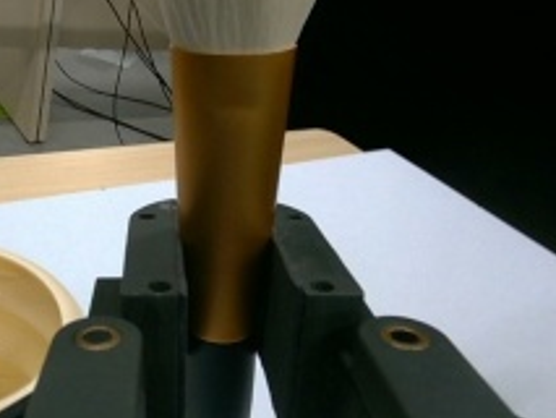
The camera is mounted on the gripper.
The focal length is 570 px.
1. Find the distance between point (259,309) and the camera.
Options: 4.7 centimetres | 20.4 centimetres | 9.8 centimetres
9.8 centimetres
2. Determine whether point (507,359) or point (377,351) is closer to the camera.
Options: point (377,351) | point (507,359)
point (377,351)
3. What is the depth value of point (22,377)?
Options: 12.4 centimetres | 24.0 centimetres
24.0 centimetres
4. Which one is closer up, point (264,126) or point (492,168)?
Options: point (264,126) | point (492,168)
point (264,126)
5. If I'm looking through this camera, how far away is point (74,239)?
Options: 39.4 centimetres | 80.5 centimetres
39.4 centimetres
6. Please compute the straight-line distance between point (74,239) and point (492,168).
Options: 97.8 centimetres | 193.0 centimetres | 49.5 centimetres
97.8 centimetres
